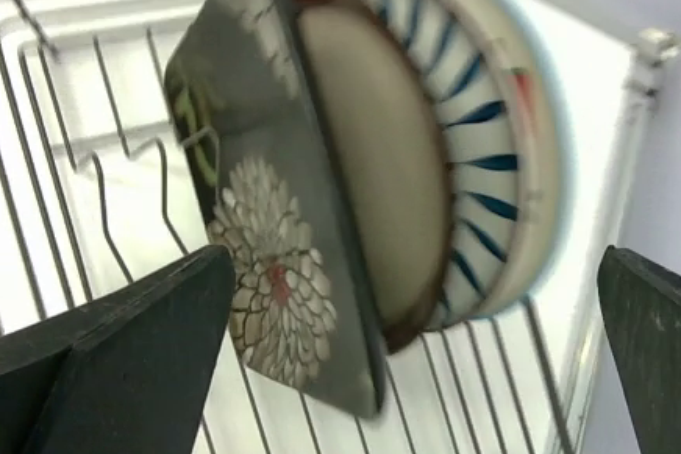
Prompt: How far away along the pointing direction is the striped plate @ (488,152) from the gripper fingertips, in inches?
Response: 5 in.

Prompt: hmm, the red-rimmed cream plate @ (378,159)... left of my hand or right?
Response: Left.

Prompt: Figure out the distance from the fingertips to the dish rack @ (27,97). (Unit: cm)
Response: 33 cm.

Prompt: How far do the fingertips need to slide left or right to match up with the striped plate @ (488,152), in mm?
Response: Right by 35 mm.

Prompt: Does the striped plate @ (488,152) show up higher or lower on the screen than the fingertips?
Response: Higher.

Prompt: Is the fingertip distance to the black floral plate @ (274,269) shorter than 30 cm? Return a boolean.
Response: True

